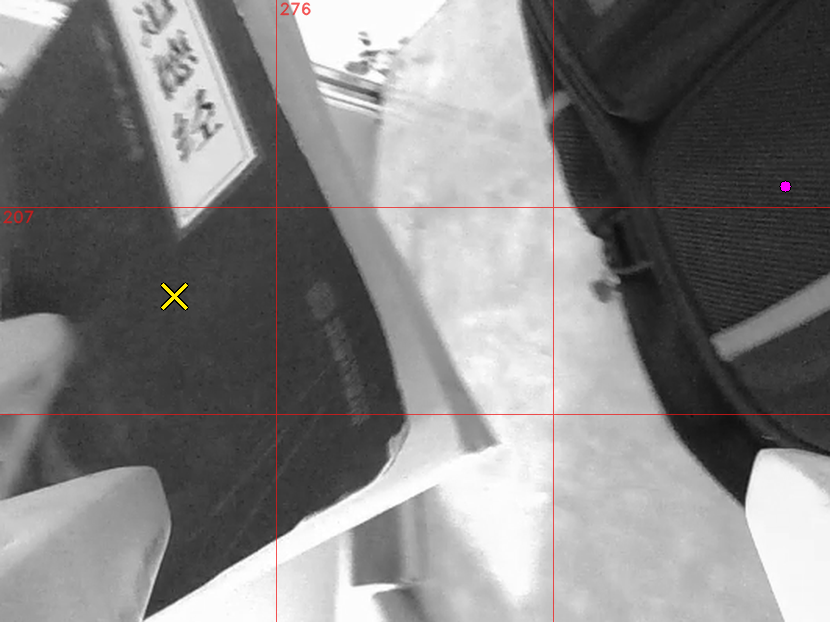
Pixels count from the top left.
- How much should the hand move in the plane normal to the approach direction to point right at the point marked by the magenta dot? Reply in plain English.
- Correction is 115 millimeters to the right and 5 millimeters up.
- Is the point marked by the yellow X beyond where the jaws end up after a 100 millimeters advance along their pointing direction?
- no
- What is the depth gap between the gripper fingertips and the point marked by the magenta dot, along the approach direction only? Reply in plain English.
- It's 127 millimeters.
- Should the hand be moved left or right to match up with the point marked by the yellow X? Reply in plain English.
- My answer: left.
